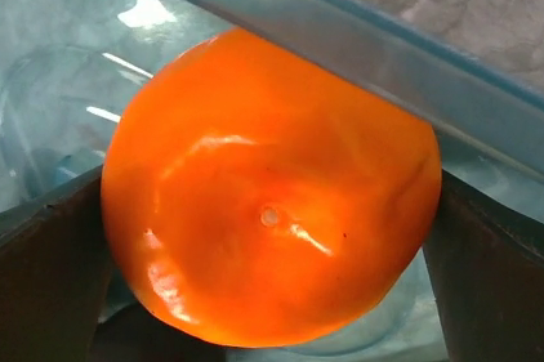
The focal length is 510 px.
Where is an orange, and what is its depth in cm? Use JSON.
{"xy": [271, 191], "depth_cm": 10.4}
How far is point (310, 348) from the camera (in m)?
0.211
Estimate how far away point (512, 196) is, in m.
0.154
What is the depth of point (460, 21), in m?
0.137
